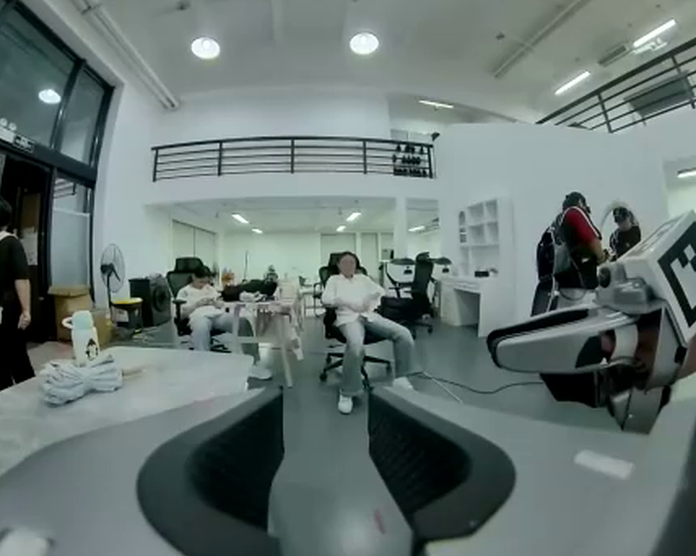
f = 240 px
Q1. what depth is the spot at pixel x=326, y=122 at
Use m.
A1. The spot at pixel x=326, y=122 sits about 4.58 metres away.

Q2. What's the distance to the spot at pixel x=119, y=356 from the camera position, in m?
A2. 0.63 metres, roughly.

Q3. Is the spot at pixel x=301, y=114 in excess of 2 metres from the lens?
A3. Yes

Q4. Give me the range from the camera to the spot at pixel x=474, y=77. Use m.
A4. Its depth is about 4.66 metres.

Q5. From where the camera stands, is the spot at pixel x=161, y=90 or the spot at pixel x=171, y=343 closer?
A5. The spot at pixel x=171, y=343 is in front.

Q6. In this picture, how far from the camera is the spot at pixel x=174, y=197, in m?
A6. The depth is 4.04 metres.

